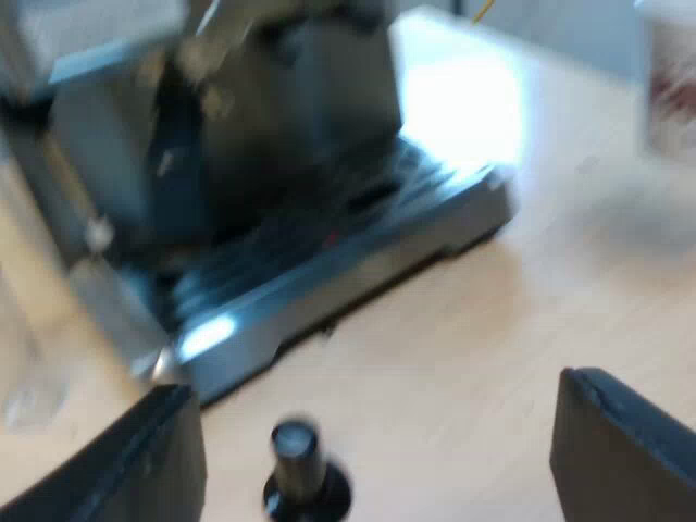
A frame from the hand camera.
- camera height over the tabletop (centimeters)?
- approximately 34.0 cm
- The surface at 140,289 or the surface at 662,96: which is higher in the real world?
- the surface at 662,96
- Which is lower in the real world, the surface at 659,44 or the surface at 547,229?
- the surface at 547,229
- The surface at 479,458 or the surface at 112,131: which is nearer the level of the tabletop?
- the surface at 479,458
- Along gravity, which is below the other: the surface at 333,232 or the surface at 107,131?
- the surface at 333,232
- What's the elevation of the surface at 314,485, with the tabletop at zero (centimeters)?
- approximately 3.4 cm
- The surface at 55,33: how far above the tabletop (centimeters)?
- approximately 23.8 cm
